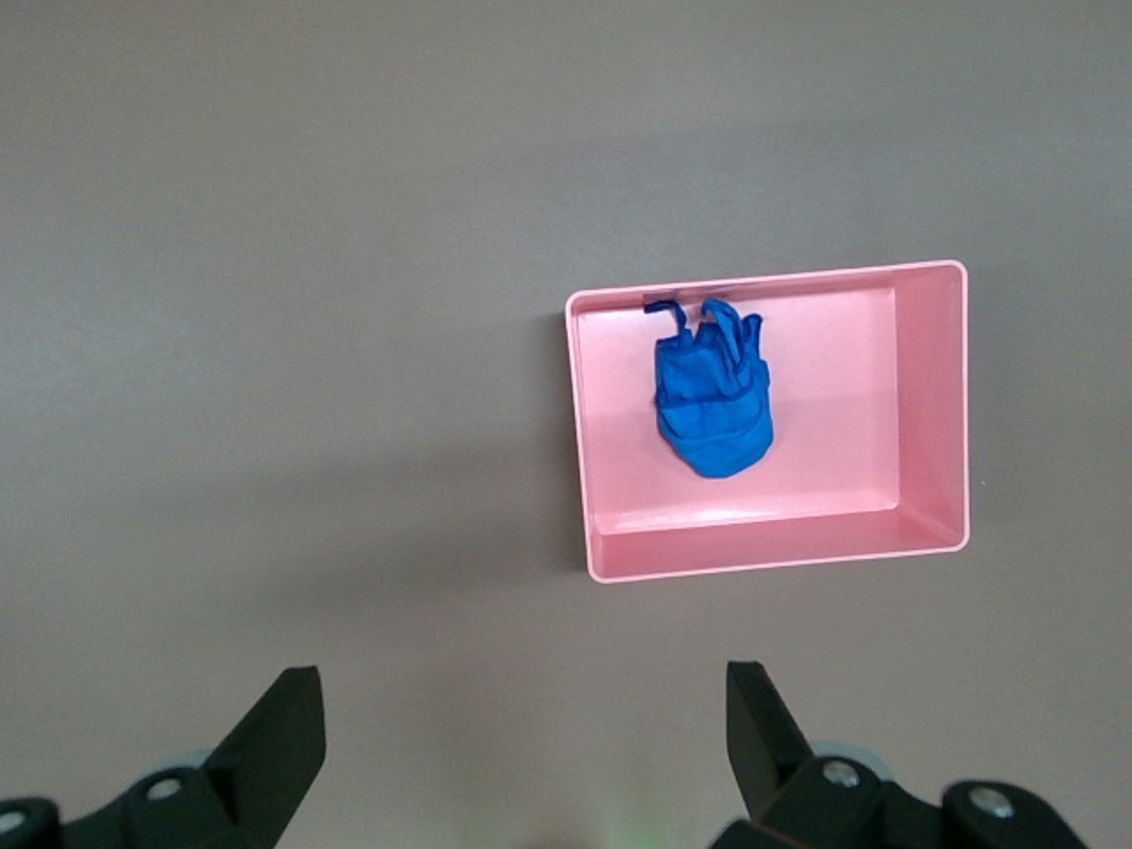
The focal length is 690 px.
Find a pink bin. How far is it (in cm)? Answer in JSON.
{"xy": [858, 478], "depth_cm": 66.1}
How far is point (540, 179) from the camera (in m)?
0.619
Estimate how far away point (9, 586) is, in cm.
67.2
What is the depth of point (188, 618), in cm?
67.8
